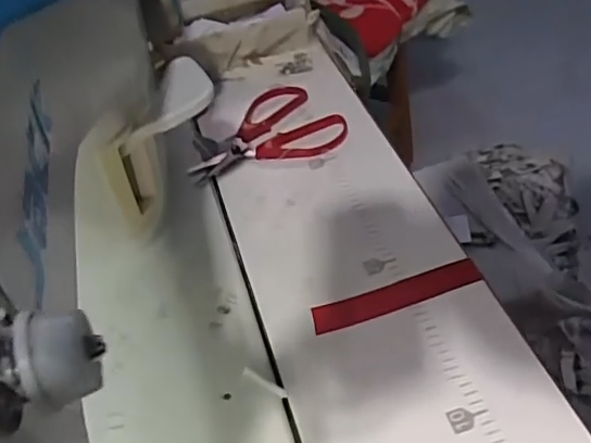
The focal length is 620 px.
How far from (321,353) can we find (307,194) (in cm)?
11.9

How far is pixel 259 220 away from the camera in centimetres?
38.8

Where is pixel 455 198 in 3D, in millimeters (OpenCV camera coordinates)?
(206, -30, 799)

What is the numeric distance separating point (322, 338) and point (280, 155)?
150 mm

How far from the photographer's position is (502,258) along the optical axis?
0.73 meters

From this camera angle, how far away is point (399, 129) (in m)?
1.52

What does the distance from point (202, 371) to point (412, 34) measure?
997 mm

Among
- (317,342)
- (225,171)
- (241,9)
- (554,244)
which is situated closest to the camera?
(317,342)

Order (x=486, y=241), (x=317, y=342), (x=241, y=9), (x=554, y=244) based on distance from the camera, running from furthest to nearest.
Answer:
(x=554, y=244)
(x=486, y=241)
(x=241, y=9)
(x=317, y=342)

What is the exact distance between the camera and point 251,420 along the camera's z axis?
0.968ft

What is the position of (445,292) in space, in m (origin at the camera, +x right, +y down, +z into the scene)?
(0.080, 0.038, 0.332)

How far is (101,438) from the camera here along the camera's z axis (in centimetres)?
30.0

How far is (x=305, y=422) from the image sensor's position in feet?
0.96

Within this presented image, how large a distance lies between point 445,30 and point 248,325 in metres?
1.11

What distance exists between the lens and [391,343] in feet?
1.04

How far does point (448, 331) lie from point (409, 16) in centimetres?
93.0

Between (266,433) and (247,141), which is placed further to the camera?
(247,141)

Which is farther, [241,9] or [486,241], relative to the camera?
[486,241]

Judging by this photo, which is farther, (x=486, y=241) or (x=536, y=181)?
(x=536, y=181)

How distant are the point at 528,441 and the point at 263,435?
0.12 meters

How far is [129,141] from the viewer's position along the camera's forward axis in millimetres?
319

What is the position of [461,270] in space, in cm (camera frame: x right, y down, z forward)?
(9.1, 2.7, 34.2)

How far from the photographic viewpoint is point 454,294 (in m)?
0.33
